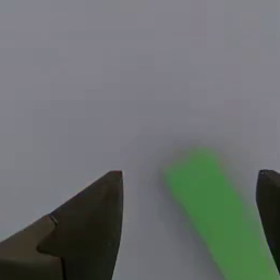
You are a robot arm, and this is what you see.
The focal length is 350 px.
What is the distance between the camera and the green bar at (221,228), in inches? It's about 6.5 inches away.
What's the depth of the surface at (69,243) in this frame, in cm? I'd estimate 6.3 centimeters.
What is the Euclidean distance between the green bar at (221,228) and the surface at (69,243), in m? Close to 0.115 meters.
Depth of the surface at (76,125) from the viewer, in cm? It's 18.4 centimeters away.
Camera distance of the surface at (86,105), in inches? 7.2 inches, roughly.
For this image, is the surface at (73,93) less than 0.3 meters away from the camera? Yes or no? Yes.
